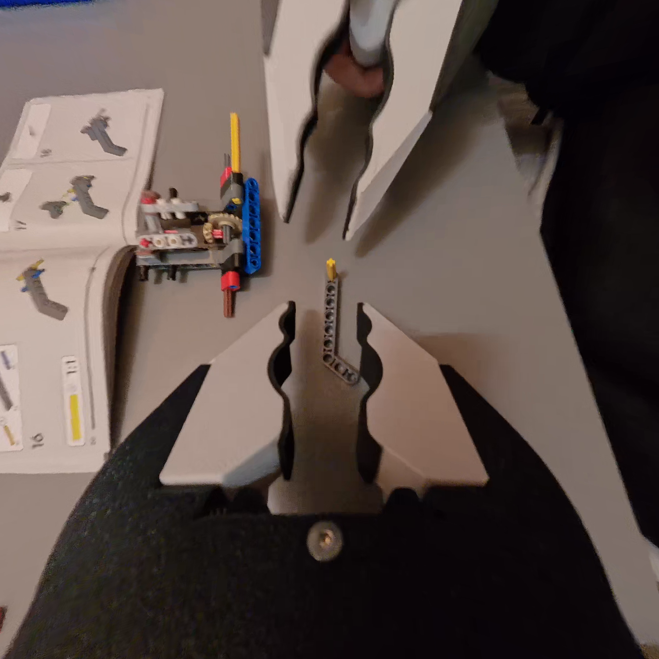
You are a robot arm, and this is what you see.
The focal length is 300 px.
Q1. What depth does the camera see the bench at x=452, y=290 at (cm)? Format: JSON
A1. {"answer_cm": 17.5}

Q2. From where this photo was taken, how far away is the spot at x=593, y=56 (cm)? Format: JSON
A2. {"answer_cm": 18.7}

Q3. Camera-to-bent grey beam at x=330, y=324 range (cm)? Format: JSON
A3. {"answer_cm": 16.5}

Q4. From the camera, how far is the spot at x=436, y=319 (cm)? Format: JSON
A4. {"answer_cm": 17.0}

Q5. Which sits further from the lens, the spot at x=160, y=216 or the spot at x=60, y=146? Format: JSON
A5. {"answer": "spot at x=60, y=146"}

Q6. Give me the range from the camera to the spot at x=6, y=12. Give it in cm. Format: JSON
A6. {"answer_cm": 26.5}

Q7. From where the camera stands, is the spot at x=107, y=156 or the spot at x=584, y=443 closer? Format: JSON
A7. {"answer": "spot at x=584, y=443"}

Q8. What's the spatial distance between the spot at x=107, y=156 and the bent grey beam at x=330, y=324 (cm)? Format: JSON
A8. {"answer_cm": 20.2}

